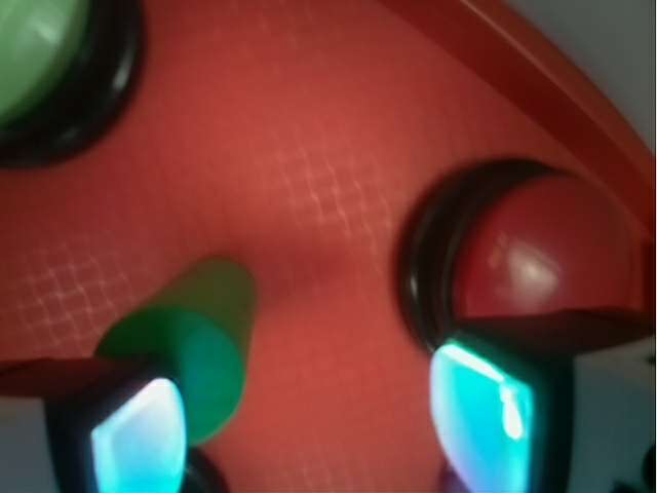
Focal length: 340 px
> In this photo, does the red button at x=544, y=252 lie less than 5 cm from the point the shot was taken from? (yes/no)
no
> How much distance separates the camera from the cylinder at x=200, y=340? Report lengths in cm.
6.3 cm
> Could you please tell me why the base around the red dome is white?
The base around the red dome is actually black, not white.
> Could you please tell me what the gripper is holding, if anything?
The gripper doesn't appear to be holding anything, as its fingers are apart with nothing gripped between them.
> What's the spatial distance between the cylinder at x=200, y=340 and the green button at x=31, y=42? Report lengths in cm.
8.3 cm
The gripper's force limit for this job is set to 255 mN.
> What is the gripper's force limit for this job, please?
The gripper's force limit for this job is 255 mN.
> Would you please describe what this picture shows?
A gripper with two glowing, bluish fingertips is over a red textured surface with a raised rim, where there are a green cylinder-like object and red and green domed objects with black bases.
